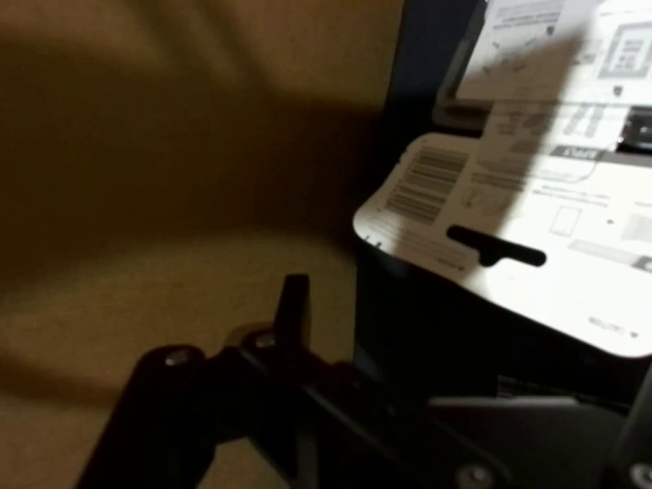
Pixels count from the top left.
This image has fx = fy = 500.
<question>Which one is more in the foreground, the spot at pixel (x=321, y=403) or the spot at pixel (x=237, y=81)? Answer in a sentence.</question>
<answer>The spot at pixel (x=321, y=403) sits closer.</answer>
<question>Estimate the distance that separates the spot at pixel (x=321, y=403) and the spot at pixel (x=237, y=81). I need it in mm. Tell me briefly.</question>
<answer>Estimated: 135 mm.</answer>
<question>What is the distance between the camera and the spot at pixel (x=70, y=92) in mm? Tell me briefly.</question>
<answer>Approximately 148 mm.</answer>
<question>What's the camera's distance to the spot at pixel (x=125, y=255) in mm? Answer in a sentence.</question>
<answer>I'd say 167 mm.</answer>
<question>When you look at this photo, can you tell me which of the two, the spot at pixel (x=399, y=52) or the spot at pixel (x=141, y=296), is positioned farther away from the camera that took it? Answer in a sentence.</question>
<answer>The spot at pixel (x=399, y=52) is the more distant one.</answer>
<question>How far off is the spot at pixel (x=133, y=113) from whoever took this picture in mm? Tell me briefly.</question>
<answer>Around 161 mm.</answer>
